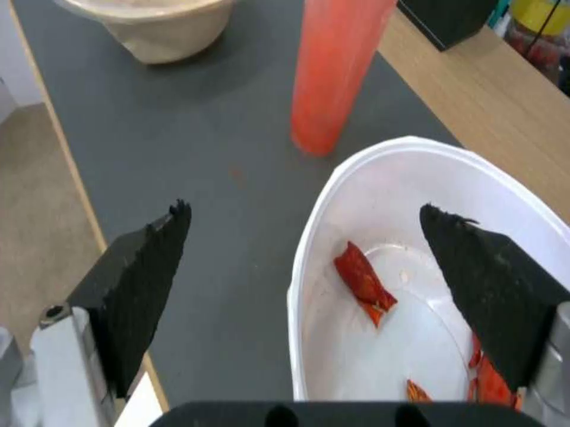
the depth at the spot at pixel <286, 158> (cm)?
31.3 cm, roughly.

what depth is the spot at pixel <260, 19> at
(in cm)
About 40.5 cm.

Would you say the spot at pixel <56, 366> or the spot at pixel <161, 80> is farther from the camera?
The more distant is the spot at pixel <161, 80>.

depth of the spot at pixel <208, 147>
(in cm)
Maybe 30.1 cm.

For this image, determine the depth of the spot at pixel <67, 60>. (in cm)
It's about 31.7 cm away.

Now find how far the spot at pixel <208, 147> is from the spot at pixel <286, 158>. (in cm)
Around 8.2 cm, point to point.

